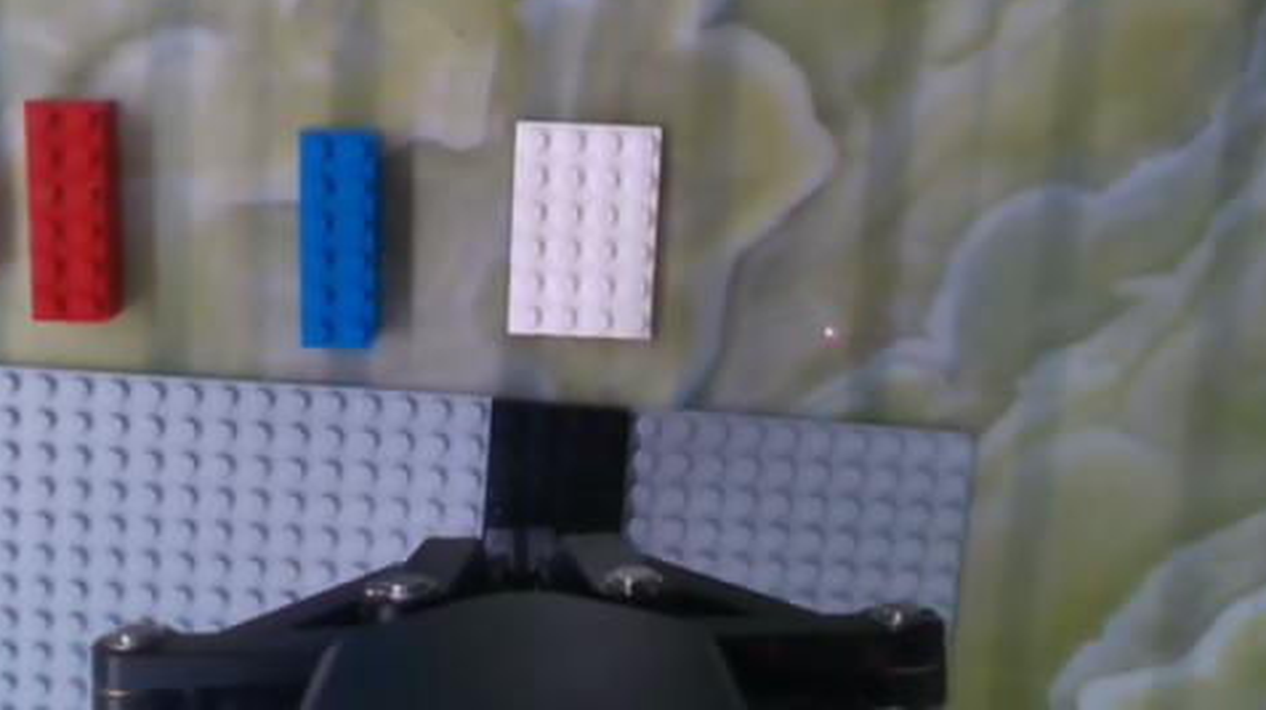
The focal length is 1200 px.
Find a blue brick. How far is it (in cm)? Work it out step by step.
Pixel: (336, 152)
Opposite edges: (339, 131), (339, 347)
Span in the image = 347 − 131 = 216 px
Actual span ≈ 4.7 cm
Depth = focal length × actual span / span in the image = 1200 × 4.7 / 216 = 26.1 cm
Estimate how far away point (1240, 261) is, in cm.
27.6
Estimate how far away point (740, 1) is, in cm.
26.4
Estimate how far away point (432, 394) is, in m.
0.274
